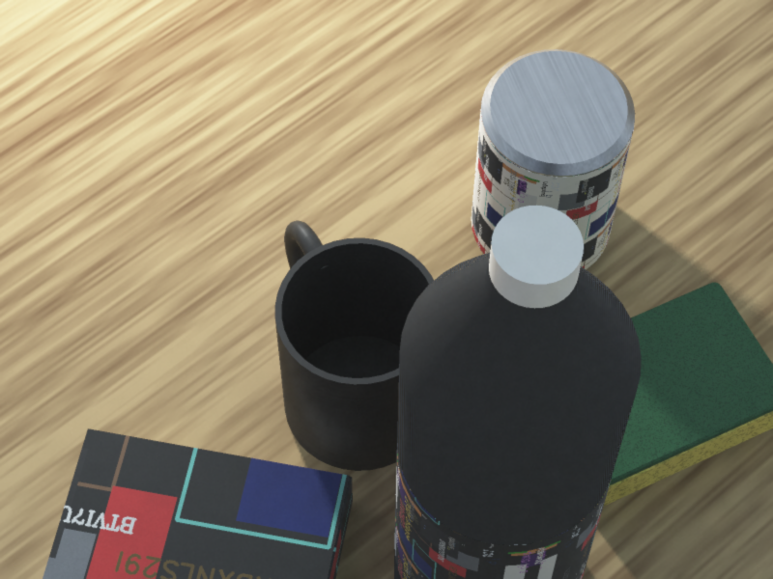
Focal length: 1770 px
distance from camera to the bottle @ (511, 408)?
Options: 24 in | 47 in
24 in
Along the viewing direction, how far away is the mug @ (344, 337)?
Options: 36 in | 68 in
36 in
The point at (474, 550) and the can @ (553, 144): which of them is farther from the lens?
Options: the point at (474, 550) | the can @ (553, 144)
the can @ (553, 144)
